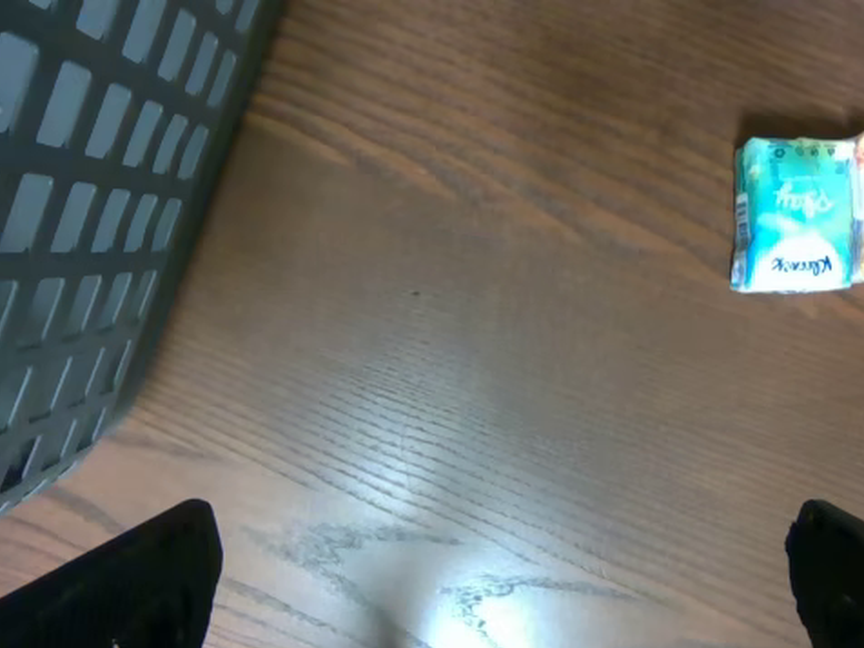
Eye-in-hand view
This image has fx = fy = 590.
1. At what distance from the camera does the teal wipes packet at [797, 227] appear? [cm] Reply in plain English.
The teal wipes packet at [797, 227] is at a depth of 28.3 centimeters.
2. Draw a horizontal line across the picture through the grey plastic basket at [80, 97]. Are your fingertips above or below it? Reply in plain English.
The fingertips appear below the grey plastic basket at [80, 97] in the picture.
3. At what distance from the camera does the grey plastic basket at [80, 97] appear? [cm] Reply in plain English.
The grey plastic basket is at a depth of 18.4 centimeters.
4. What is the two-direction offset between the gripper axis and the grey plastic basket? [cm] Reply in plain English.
The end effector points straight at the grey plastic basket after shifting 13.1 centimeters to the left and 5.7 centimeters up.
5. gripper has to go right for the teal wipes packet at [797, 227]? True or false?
True
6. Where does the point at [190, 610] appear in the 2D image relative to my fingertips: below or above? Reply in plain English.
In the 2D image, the point at [190, 610] is below the fingertips.
